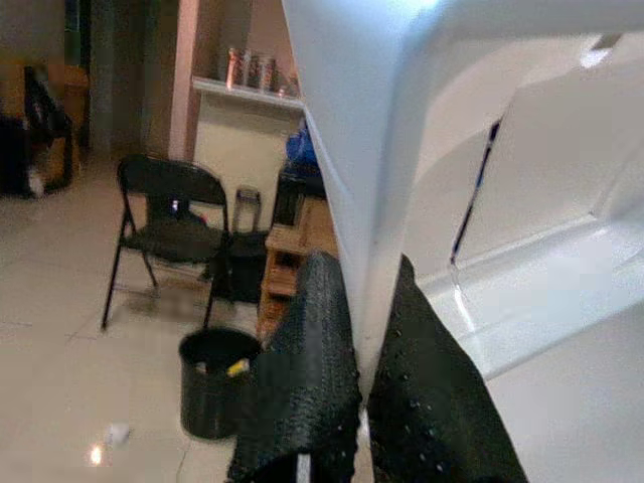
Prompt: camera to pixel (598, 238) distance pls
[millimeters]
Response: 283

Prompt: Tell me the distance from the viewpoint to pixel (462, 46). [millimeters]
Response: 61

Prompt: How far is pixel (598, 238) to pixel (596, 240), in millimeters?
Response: 4

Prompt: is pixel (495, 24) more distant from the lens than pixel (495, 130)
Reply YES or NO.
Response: NO

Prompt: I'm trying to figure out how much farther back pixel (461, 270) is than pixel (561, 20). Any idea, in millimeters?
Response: 145

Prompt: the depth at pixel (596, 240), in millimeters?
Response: 280

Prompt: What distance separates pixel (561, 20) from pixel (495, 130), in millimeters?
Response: 91

